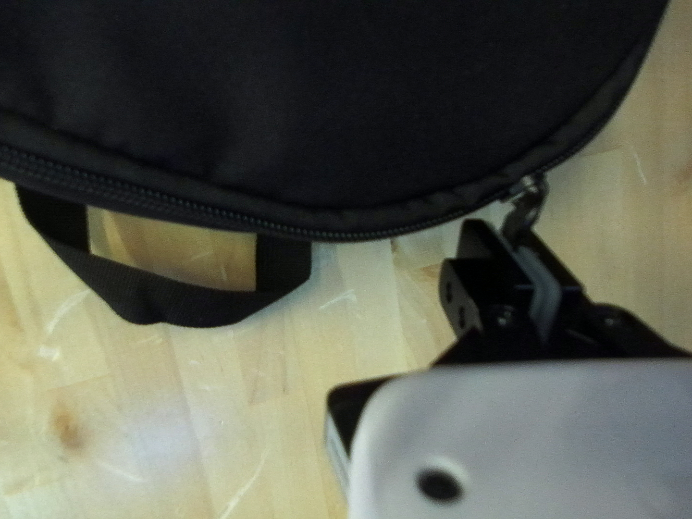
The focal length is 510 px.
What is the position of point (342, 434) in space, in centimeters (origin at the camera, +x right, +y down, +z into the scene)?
(-0.1, 3.2, 9.5)

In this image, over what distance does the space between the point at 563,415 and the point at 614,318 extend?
0.180ft

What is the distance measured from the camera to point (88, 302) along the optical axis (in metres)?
0.205

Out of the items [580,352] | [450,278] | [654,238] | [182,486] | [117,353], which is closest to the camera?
[580,352]

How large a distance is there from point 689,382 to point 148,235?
187mm

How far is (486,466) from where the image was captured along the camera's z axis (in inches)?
2.68

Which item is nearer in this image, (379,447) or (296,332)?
(379,447)

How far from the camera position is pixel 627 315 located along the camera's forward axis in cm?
12.3

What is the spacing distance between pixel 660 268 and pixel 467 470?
0.300 m

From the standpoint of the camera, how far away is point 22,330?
0.648 ft

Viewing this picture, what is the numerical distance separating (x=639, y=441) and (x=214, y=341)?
186 mm

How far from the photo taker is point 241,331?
23.2cm

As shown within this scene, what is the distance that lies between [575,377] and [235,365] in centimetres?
17.8

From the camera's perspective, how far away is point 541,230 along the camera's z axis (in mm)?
280

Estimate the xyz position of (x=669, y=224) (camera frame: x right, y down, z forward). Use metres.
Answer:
(0.186, -0.020, 0.311)

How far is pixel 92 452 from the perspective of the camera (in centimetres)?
21.8

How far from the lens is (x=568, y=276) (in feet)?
0.426

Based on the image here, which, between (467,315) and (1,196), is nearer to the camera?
(467,315)

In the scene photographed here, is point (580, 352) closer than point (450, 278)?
Yes

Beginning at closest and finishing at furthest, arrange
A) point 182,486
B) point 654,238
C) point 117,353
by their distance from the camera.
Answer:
point 117,353 < point 182,486 < point 654,238

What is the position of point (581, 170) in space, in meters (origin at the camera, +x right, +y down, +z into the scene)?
(0.124, -0.047, 0.281)

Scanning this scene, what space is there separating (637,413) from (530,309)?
0.048 meters

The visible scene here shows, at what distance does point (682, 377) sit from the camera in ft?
0.273
